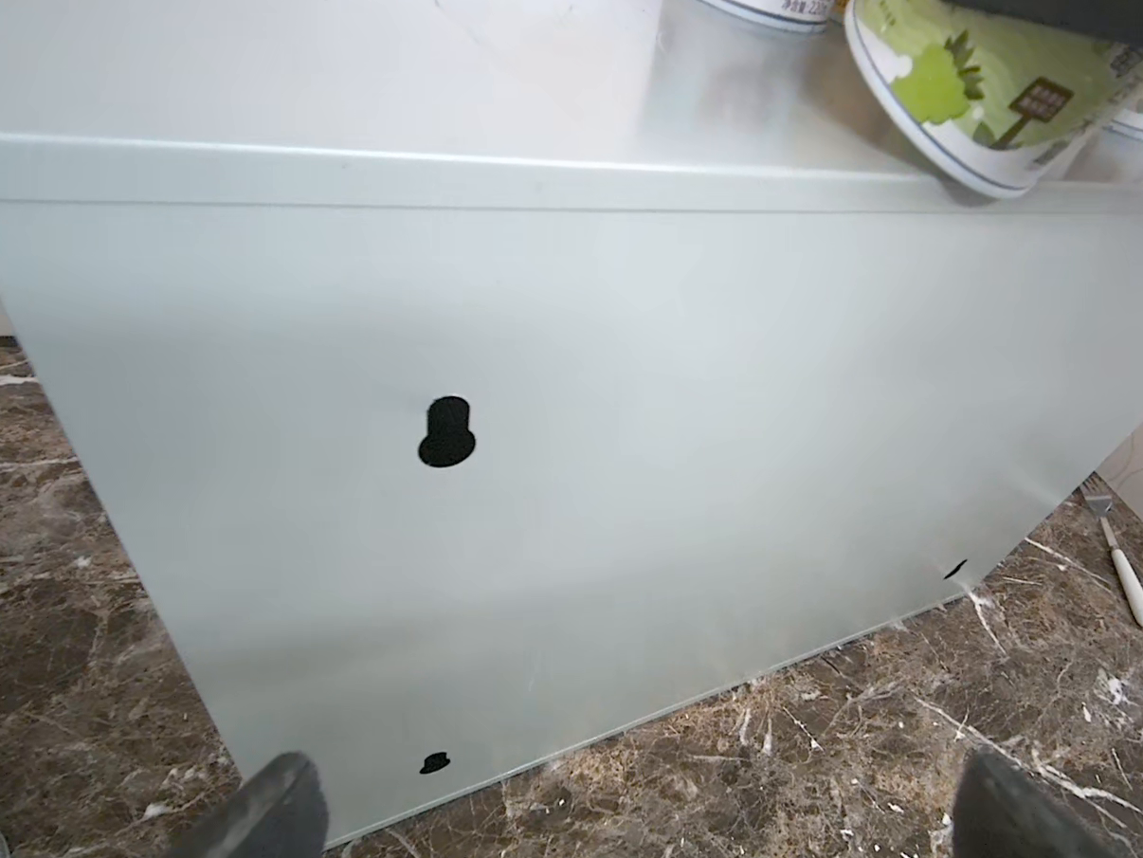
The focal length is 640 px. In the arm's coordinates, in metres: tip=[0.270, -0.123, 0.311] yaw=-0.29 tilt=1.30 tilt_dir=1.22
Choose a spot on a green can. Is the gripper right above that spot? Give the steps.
Green can: pixel (988, 70)
Where the gripper would land: below the picture
Error right in the picture ≈ 0.071 m
Error up in the picture ≈ 0.131 m
Picture right, in the arm's axes = (cos(yaw), sin(yaw)) = (cos(-0.29), sin(-0.29)) = (0.958, -0.286)
Picture up, in the arm's axes = (-sin(yaw), cos(yaw)) = (0.286, 0.958)
Move = error right × picture right + error up × picture up = 0.071 × (0.958, -0.286) + 0.131 × (0.286, 0.958) = (0.105, 0.105) m
Target = tip + move = (0.270, -0.123) + (0.105, 0.105) = (0.375, -0.018) m
Distance to move = √(0.105² + 0.105²) = 0.148 m
Lined up (within 0.02 m)? 0.148 ≥ 0.02, so no
